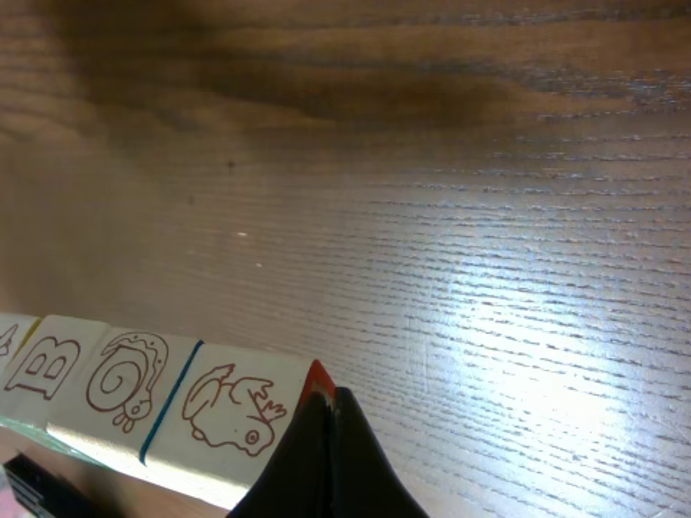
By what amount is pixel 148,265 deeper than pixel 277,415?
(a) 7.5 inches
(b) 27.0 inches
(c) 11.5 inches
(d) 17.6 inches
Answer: (a) 7.5 inches
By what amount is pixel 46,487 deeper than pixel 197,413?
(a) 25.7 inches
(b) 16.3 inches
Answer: (b) 16.3 inches
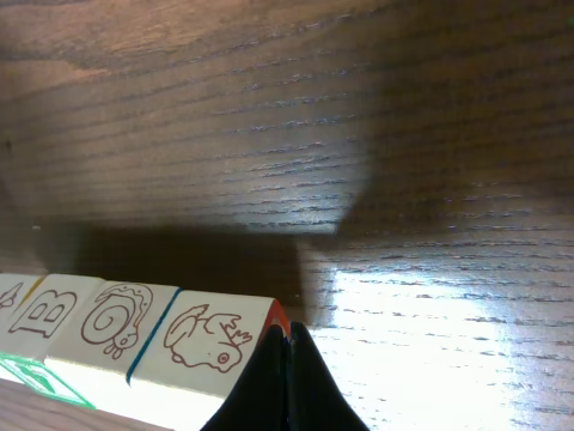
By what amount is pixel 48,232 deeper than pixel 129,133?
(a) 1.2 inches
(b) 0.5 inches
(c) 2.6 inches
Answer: (a) 1.2 inches
